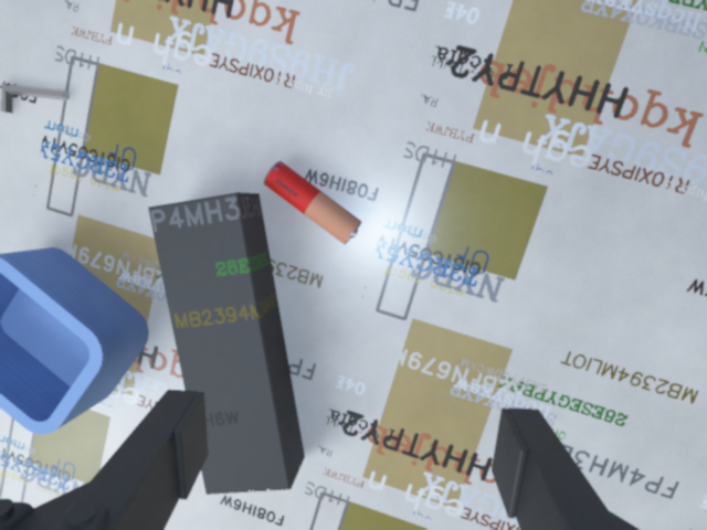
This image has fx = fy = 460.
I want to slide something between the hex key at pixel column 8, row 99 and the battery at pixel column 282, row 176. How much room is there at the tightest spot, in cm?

11.6

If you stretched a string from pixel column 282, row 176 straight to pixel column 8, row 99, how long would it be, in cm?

15.8

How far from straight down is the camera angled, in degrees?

11

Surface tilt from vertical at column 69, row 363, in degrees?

90

